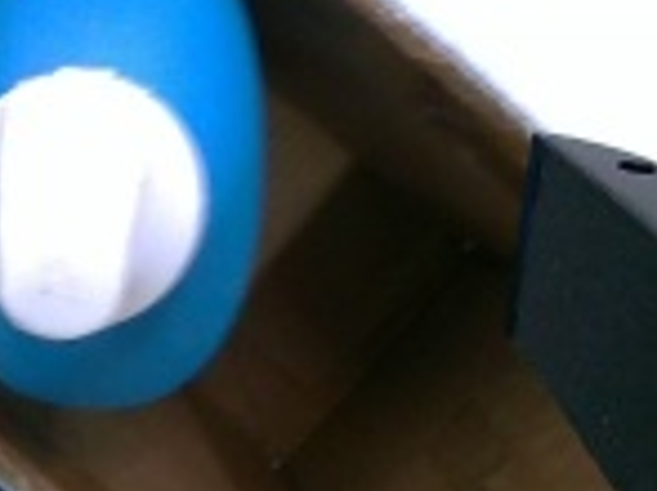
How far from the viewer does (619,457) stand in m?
0.097

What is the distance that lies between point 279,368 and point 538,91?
122 millimetres

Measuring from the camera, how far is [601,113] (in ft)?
1.089

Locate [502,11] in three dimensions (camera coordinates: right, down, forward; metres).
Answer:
(0.054, -0.076, 0.325)

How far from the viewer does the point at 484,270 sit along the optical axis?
0.302 meters

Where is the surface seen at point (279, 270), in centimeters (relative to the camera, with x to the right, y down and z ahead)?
(-1.7, 0.8, 31.5)

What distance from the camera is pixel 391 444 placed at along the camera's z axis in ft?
0.892

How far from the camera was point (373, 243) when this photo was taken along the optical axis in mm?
319

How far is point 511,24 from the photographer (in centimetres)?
32.5

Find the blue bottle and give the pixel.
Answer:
[100, 153]

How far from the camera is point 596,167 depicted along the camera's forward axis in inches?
3.94

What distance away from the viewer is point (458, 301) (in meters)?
0.303
